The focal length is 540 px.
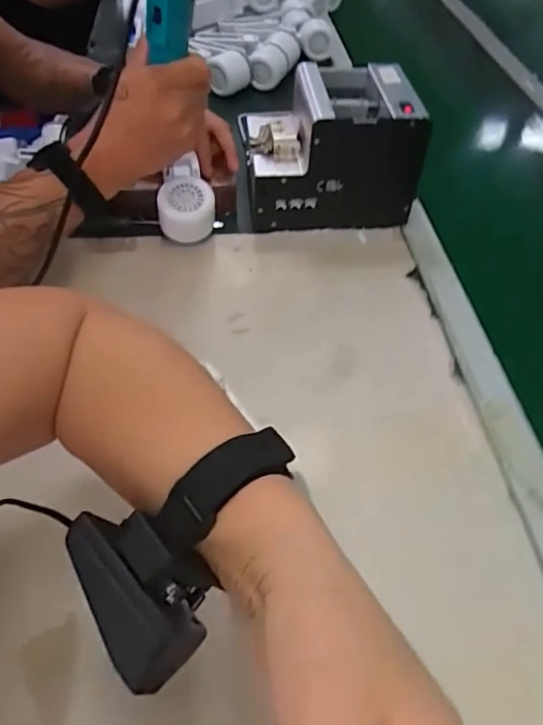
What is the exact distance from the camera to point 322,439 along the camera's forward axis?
1.499 ft

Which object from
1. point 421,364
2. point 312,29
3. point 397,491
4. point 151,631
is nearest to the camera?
point 151,631

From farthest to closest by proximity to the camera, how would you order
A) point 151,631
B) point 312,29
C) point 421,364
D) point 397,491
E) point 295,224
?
1. point 312,29
2. point 295,224
3. point 421,364
4. point 397,491
5. point 151,631

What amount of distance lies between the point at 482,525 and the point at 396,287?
0.803ft

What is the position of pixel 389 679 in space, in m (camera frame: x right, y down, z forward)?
(0.041, 0.105, 0.200)

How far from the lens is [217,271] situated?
55.9 centimetres

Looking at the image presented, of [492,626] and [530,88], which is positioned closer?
[492,626]

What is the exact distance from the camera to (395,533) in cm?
40.8

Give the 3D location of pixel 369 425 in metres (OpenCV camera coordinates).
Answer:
(0.083, 0.051, 0.463)

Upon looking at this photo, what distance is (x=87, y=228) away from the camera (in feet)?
1.917

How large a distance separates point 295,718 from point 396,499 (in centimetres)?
24.5

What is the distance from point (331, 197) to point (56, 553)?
1.332ft

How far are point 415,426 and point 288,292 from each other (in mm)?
187

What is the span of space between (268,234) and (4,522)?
0.362 meters

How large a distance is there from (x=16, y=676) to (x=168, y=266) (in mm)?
345

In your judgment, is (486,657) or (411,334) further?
(411,334)

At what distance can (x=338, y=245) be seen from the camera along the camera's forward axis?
595 millimetres

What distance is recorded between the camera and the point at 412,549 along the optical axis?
402 mm

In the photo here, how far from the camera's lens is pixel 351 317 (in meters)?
0.533

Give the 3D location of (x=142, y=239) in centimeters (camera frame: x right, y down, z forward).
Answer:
(-13.7, -13.4, 58.3)

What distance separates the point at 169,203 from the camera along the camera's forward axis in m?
0.536

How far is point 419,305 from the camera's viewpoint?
540 mm
